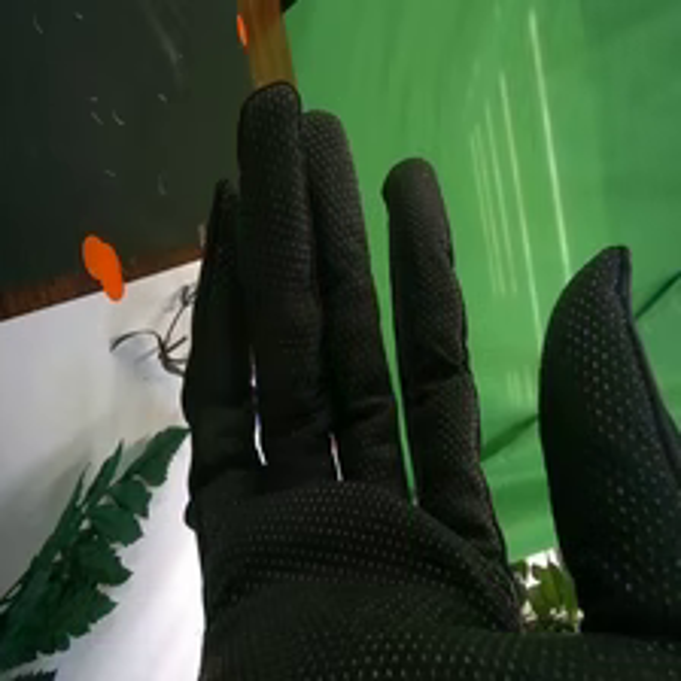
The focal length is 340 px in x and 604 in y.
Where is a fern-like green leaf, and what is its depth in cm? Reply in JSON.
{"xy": [95, 548], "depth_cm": 14.4}
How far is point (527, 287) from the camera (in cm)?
120.9
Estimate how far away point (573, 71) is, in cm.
109.6
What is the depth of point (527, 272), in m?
1.203
